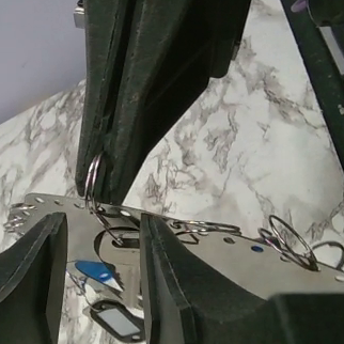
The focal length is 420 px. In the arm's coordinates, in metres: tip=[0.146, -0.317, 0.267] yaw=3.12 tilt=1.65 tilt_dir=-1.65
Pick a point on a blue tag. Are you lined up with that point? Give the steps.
Blue tag: pixel (97, 273)
Where the gripper would land if it went straight down: (131, 250)
Error right in the image ≈ -0.022 m
Error up in the image ≈ 0.001 m
Image right, in the arm's axes = (cos(yaw), sin(yaw)) = (cos(3.12), sin(3.12)) = (-1.000, 0.022)
Image up, in the arm's axes = (-sin(yaw), cos(yaw)) = (-0.022, -1.000)
Move = error right × image right + error up × image up = -0.022 × (-1.000, 0.022) + 0.001 × (-0.022, -1.000) = (0.022, -0.001) m
New position = tip + move = (0.146, -0.317) + (0.022, -0.001) = (0.168, -0.318) m
Length of the move = √(0.022² + (-0.001)²) = 0.022 m
Lined up (within 0.02 m)? 0.022 ≥ 0.02, so no
